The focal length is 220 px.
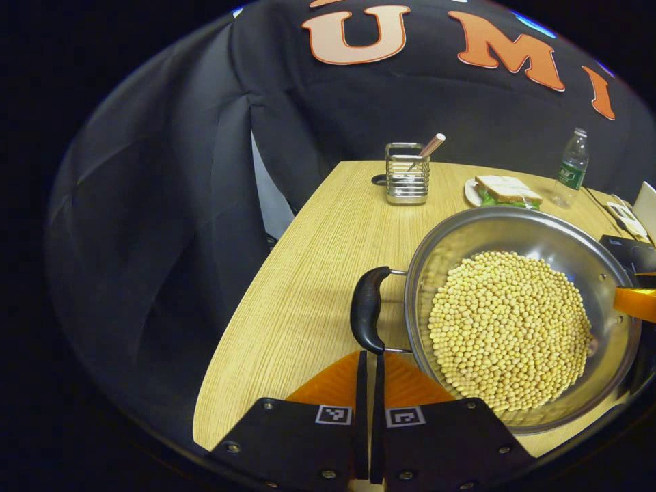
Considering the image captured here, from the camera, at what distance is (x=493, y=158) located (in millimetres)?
456

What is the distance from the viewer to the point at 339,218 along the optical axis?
0.357 m

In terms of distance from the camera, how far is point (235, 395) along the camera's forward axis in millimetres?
149

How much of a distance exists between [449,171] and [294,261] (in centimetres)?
43.9

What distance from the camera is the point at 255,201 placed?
649 millimetres

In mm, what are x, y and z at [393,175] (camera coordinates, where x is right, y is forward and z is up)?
(109, 344, 138)

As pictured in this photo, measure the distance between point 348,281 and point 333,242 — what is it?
8.4 centimetres

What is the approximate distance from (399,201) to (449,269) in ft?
0.612

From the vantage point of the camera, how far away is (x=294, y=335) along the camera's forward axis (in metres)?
0.201

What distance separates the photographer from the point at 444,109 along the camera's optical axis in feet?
1.336

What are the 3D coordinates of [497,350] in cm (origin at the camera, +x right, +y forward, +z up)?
(13.9, 12.3, -10.4)

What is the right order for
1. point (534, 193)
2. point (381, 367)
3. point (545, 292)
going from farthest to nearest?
point (534, 193) > point (545, 292) > point (381, 367)

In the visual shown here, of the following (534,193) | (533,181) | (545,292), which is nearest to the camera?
(545,292)

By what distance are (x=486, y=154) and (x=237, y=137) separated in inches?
28.52

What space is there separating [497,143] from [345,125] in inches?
17.70

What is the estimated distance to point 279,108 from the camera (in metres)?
0.528

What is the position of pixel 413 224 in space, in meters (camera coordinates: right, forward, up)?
(0.128, 0.309, 0.038)

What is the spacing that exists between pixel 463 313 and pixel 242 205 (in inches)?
24.54

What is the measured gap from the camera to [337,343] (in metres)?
0.186

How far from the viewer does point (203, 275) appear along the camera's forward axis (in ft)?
1.807

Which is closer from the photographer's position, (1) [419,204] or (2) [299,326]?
(2) [299,326]

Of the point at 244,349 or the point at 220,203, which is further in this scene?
the point at 220,203

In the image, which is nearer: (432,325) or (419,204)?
(432,325)
